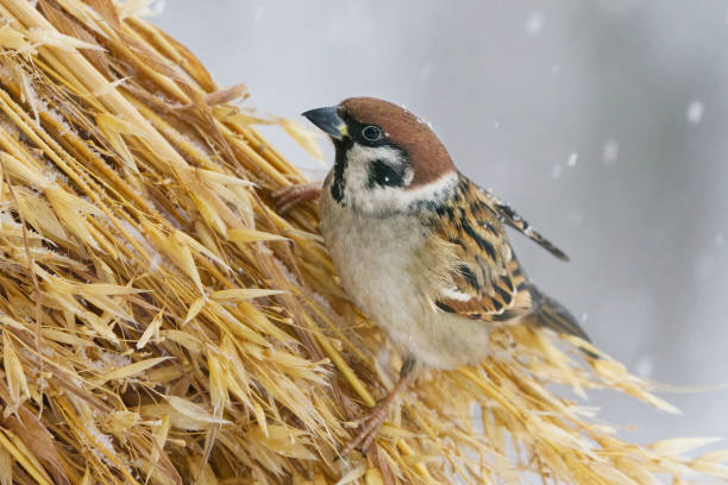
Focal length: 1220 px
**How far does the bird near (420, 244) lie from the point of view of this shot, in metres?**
0.342 metres

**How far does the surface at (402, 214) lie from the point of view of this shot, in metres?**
0.344 metres

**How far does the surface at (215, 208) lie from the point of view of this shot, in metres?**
0.285 metres

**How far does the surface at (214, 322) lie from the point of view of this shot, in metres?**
0.279 metres

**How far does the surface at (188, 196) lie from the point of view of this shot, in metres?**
0.288 metres

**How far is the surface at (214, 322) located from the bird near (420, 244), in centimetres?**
8.3 centimetres

